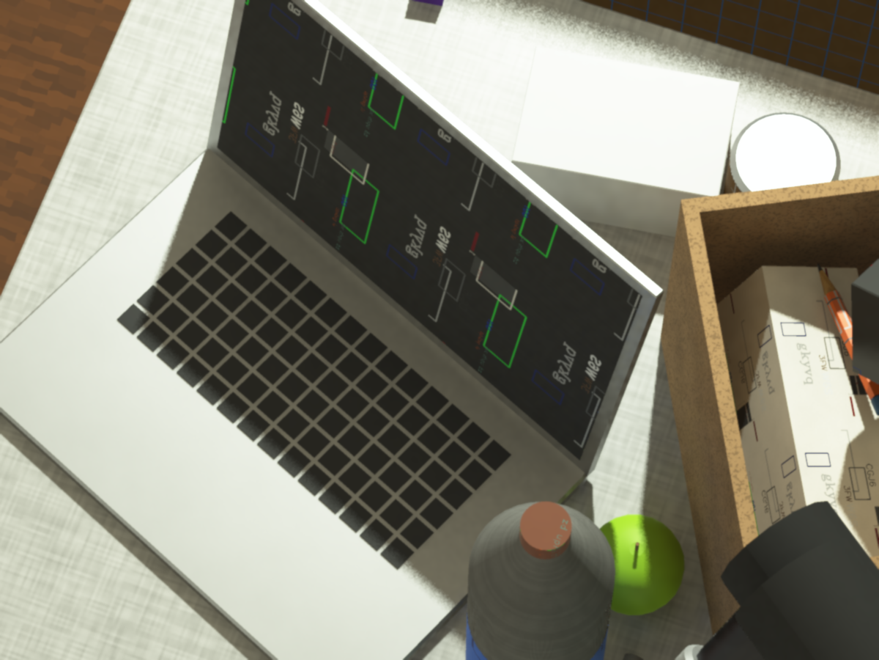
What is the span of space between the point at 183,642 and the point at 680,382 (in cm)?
37.0

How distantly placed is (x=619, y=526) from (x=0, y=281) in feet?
4.029

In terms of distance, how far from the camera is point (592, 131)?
247.7cm

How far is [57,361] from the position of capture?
2477 mm

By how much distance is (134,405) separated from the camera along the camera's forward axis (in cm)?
246.5

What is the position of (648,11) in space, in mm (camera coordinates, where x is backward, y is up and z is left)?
(-3307, 288, -189)

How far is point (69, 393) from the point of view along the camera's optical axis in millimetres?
2468

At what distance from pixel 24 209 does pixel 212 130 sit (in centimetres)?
101.3

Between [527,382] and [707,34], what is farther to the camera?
[707,34]

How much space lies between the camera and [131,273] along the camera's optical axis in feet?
8.212

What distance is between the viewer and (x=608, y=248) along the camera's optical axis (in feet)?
7.480

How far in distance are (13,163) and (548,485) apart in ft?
3.985

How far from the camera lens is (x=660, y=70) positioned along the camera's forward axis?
8.188 feet

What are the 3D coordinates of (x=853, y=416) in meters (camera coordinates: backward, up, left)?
(-2.317, -0.055, -0.263)

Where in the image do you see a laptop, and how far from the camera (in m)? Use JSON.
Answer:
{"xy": [330, 350], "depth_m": 2.480}

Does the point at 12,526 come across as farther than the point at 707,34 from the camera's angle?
No

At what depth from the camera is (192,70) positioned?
2.578 metres
